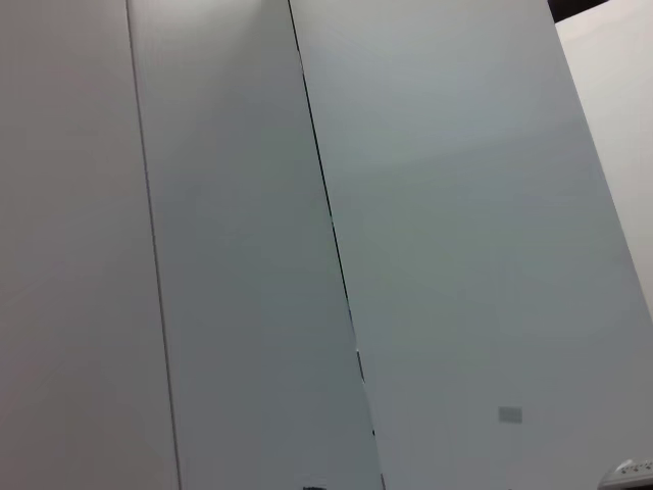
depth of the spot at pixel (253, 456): 0.687 metres.
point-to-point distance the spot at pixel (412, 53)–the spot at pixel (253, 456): 0.664 metres.
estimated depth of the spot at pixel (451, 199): 0.943 metres.
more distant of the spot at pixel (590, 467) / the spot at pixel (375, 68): The spot at pixel (375, 68).
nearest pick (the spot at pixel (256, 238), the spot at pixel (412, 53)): The spot at pixel (256, 238).
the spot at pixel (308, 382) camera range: 0.824 metres.
